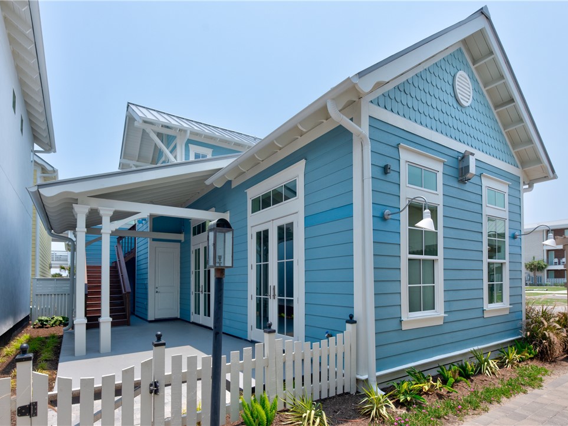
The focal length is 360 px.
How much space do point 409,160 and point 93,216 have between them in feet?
23.4

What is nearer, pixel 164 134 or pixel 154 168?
pixel 154 168

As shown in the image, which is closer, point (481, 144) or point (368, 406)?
point (368, 406)

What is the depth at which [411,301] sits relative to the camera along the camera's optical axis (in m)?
4.71

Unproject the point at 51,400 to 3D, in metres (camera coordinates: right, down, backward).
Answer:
(-2.52, 2.03, -3.89)

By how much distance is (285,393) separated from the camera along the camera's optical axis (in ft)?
11.8

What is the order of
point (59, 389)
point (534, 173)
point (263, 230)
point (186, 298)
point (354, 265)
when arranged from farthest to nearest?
point (186, 298)
point (534, 173)
point (263, 230)
point (354, 265)
point (59, 389)

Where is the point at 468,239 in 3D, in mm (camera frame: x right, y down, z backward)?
(2973, 423, -5811)

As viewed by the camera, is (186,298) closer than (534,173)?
No

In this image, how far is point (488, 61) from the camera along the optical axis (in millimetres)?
6286

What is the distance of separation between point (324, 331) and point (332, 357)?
791 mm

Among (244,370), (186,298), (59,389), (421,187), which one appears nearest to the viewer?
(59,389)

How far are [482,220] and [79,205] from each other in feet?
21.9

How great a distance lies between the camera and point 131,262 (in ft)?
45.8

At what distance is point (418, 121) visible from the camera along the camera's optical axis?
521 cm

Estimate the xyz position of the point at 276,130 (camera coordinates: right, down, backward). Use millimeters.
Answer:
(-101, -1165, -5097)

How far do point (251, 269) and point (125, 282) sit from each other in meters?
5.28

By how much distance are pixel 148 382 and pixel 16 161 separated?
823 centimetres

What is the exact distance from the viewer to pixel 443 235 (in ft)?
17.5

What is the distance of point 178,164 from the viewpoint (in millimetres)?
6517

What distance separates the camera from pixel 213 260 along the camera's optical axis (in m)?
2.45

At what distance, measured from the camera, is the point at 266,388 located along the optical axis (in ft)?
11.5

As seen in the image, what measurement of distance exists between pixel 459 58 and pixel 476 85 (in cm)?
73
